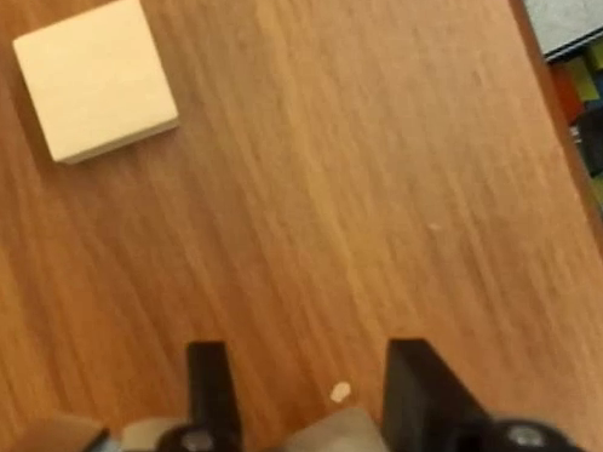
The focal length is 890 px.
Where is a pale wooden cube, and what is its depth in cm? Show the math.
Position in the image: (97, 81)
Edge pixels: (73, 17), (119, 146)
Size in the image = √((119 - 73)² + (146 - 17)²) = 137 px
True size ≈ 3.1 cm
Distance = focal length × true size / size in the image = 890 × 3.1 / 137 = 20.1 cm
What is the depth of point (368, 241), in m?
0.237
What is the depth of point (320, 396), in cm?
14.3
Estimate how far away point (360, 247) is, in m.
0.237
